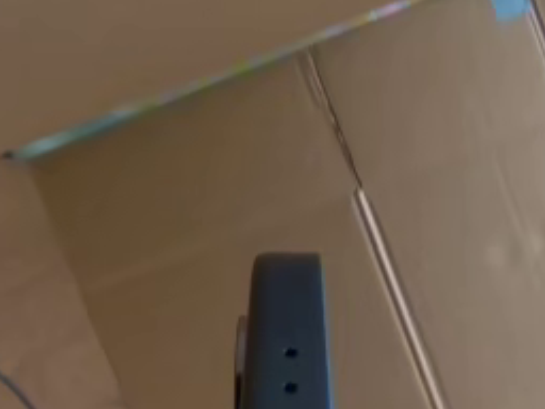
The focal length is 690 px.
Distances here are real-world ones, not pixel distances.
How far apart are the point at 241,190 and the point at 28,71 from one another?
0.415m

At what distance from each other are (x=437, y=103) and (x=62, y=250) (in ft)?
1.910

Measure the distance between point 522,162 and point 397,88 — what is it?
0.202m

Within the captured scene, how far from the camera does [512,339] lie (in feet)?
3.150

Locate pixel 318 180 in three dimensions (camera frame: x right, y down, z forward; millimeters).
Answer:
(65, -34, 976)

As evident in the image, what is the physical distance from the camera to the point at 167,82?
0.883 meters

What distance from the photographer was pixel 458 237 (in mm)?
961

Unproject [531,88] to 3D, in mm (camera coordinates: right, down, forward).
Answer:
(356, -160, 945)

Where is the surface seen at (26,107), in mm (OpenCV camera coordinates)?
(-264, -104, 754)

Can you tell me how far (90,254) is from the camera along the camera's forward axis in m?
1.033

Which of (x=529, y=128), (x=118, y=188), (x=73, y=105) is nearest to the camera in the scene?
(x=73, y=105)

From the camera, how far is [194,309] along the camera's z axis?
101.6cm

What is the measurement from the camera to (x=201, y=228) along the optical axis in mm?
1005

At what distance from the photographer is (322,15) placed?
839 mm

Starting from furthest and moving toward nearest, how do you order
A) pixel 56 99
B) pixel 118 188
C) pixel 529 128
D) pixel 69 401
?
1. pixel 118 188
2. pixel 529 128
3. pixel 69 401
4. pixel 56 99

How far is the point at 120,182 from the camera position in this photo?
1.018 m

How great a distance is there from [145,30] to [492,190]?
0.544 meters

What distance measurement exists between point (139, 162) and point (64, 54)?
1.312ft

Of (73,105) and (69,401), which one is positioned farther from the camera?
(69,401)

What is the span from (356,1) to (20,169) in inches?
20.92

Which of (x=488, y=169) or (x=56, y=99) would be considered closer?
(x=56, y=99)

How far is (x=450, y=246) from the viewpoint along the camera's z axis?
37.89 inches

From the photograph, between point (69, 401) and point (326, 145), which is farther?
point (326, 145)
